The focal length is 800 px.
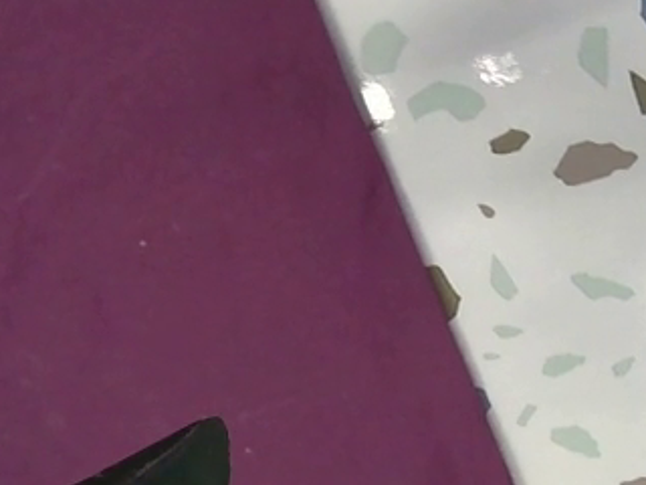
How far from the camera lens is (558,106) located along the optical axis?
7.94 inches

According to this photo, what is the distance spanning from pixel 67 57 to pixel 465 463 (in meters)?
0.176

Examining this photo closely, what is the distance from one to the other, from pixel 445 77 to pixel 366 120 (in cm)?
2.4

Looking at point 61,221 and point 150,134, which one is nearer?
point 150,134

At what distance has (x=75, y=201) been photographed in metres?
0.253

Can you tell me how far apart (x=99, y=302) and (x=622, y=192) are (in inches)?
6.64

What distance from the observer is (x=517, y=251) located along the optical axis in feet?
0.742

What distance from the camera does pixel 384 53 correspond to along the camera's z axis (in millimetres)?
207

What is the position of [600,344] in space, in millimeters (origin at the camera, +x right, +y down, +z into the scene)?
(85, 31, 235)

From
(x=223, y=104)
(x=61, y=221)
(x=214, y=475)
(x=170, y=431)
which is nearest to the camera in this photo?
(x=214, y=475)

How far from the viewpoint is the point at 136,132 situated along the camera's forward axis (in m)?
0.236

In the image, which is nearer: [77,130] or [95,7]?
[95,7]

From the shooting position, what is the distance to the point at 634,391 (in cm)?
24.0

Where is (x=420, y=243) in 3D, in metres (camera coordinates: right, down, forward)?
(0.029, 0.000, 0.233)

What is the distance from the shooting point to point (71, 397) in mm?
300

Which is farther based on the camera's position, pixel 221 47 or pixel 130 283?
pixel 130 283

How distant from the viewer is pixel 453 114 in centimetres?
21.0

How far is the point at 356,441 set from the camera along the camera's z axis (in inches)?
10.98

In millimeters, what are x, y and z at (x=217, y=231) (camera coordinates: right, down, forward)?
(-31, -3, 247)

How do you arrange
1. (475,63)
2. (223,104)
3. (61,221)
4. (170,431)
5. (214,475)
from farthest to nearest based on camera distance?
1. (170,431)
2. (61,221)
3. (223,104)
4. (475,63)
5. (214,475)

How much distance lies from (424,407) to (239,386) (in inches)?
2.53

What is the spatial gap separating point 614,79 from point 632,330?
78 mm
